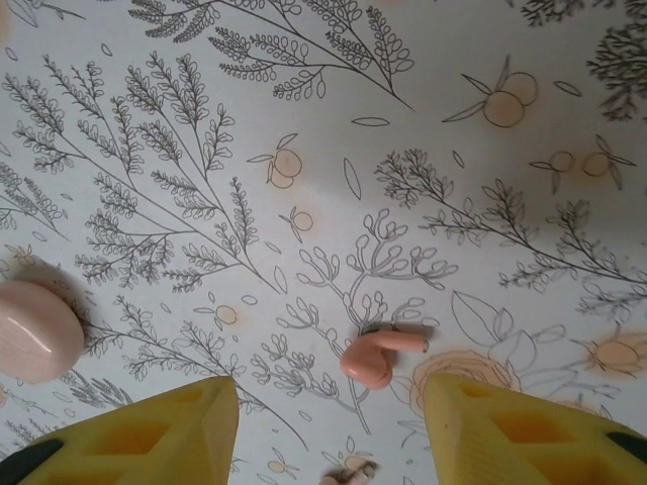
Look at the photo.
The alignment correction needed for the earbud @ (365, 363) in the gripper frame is 13 millimeters right and 27 millimeters down.
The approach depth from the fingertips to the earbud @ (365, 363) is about 40 millimeters.
